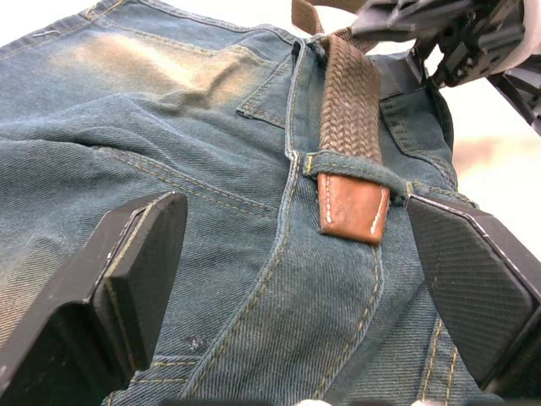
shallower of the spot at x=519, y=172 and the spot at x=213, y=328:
The spot at x=213, y=328
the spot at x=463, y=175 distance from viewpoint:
238 mm
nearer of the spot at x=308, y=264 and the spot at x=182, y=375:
The spot at x=182, y=375
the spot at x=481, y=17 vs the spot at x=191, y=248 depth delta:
25 mm
